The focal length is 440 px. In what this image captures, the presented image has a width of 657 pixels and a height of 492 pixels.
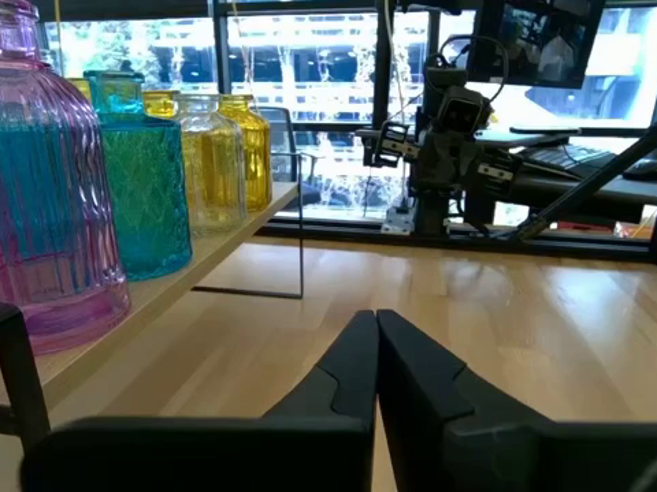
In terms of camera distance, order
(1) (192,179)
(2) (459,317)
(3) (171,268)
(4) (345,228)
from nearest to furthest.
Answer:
(3) (171,268)
(1) (192,179)
(2) (459,317)
(4) (345,228)

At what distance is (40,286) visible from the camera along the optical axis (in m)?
0.208

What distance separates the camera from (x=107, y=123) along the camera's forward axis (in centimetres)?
26.1

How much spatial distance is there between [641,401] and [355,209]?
0.594 m

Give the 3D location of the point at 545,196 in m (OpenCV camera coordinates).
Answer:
(0.343, -0.079, 0.698)

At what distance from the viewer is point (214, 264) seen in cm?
32.0

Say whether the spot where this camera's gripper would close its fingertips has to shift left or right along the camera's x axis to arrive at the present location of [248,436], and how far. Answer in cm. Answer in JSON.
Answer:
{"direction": "left", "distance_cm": 1.7}

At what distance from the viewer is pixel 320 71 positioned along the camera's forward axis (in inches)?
70.40

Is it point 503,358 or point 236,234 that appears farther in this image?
point 503,358

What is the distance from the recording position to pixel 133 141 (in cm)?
25.7

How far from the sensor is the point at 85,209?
217 millimetres

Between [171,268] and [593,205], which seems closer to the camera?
[171,268]

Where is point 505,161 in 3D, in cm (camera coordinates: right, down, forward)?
(23.0, -10.9, 57.4)

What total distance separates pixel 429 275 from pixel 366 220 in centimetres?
22.1

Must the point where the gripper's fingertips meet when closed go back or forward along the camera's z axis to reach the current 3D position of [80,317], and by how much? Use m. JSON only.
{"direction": "forward", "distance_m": 0.106}

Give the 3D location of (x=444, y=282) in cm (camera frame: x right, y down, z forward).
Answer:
(15.8, 5.0, 60.4)

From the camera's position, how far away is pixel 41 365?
0.646ft

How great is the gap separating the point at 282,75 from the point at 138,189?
5.556ft

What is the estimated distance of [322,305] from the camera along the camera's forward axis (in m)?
0.535

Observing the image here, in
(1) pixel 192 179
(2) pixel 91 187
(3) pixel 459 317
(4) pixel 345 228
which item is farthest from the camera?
(4) pixel 345 228

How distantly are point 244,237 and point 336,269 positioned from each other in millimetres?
296

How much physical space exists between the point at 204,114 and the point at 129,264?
0.152 m

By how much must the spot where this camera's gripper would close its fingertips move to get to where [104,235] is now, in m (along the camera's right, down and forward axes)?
(-0.128, -0.026, 0.122)

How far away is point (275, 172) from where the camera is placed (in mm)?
565

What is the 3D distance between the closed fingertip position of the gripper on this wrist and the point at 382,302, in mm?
440

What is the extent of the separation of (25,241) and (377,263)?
51.6 centimetres

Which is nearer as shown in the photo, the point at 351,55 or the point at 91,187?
the point at 91,187
